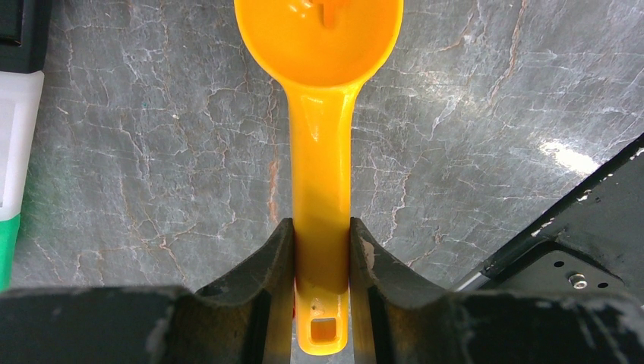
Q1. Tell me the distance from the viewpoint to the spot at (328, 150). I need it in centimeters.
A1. Roughly 11.9 centimeters

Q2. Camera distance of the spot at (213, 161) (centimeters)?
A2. Roughly 21.0 centimeters

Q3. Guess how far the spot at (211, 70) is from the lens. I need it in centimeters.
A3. Roughly 17.4 centimeters

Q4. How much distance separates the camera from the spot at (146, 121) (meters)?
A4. Roughly 0.197 meters

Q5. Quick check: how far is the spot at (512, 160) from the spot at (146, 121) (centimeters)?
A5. Roughly 21.7 centimeters

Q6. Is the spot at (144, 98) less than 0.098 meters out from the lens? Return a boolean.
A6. False

